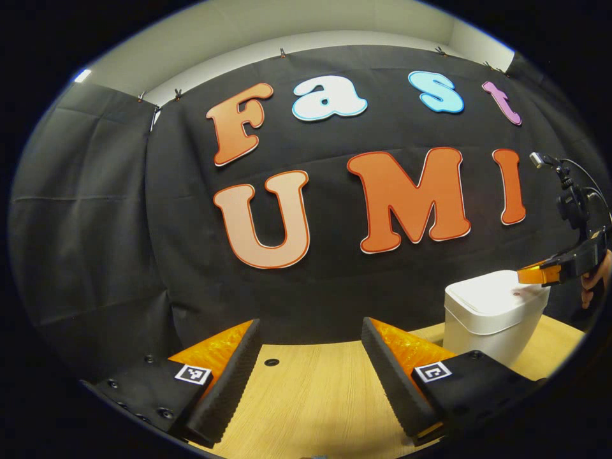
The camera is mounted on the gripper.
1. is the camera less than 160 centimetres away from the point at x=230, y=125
yep
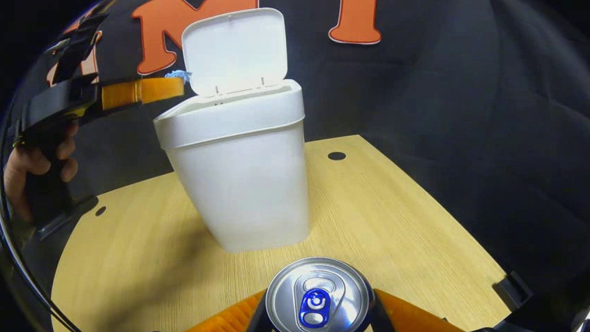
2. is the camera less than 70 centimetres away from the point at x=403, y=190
yep
